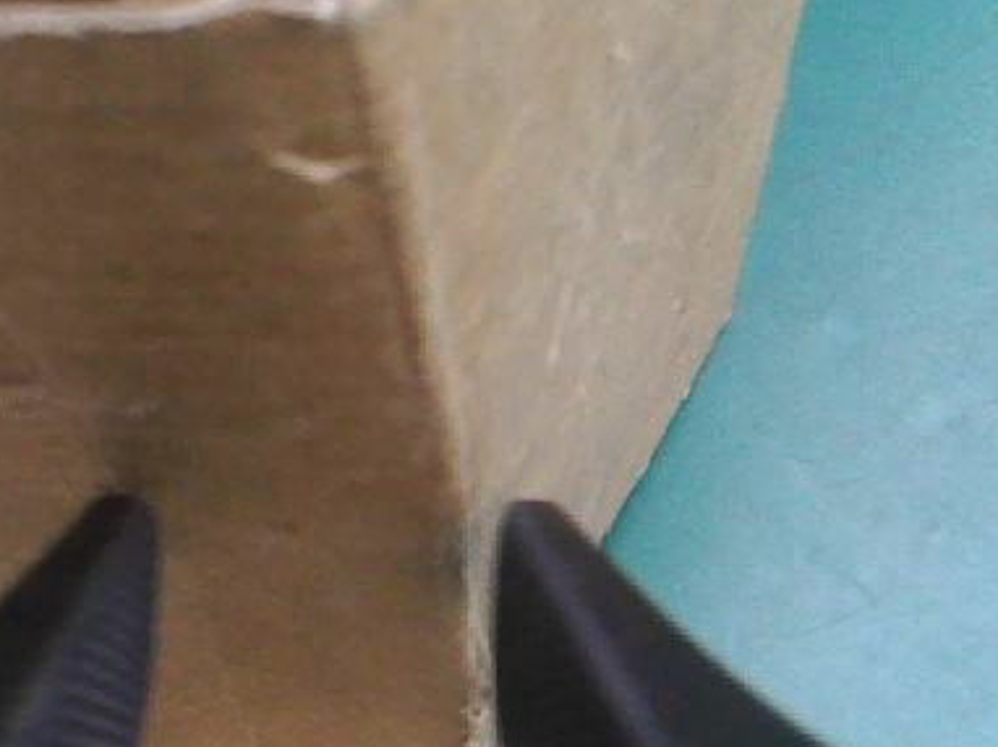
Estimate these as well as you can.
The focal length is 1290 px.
> How long is a straight line from the fingertips to the box seen at (223,103), in millimetres? A rough figure will do.
58 mm
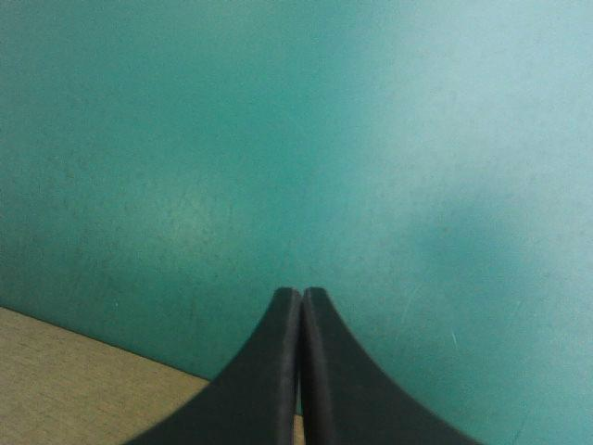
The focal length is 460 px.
> How long is a straight line from the fingertips to the teal-green cover seen at (207,155), in millimetres? A rough figure will do.
186 mm
